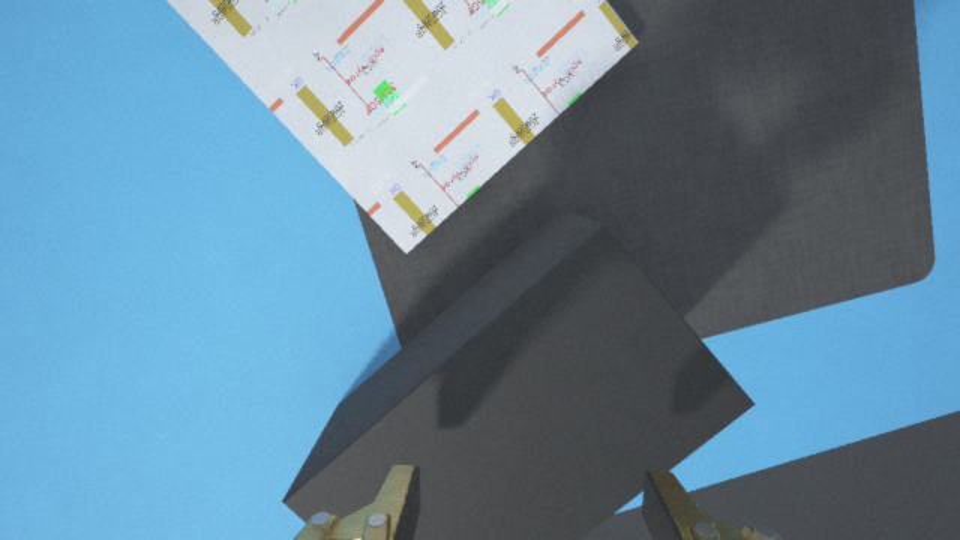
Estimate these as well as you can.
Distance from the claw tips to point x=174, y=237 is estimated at 20.5 cm.
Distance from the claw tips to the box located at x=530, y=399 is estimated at 3.0 cm.
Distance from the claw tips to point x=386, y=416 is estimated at 5.6 cm.
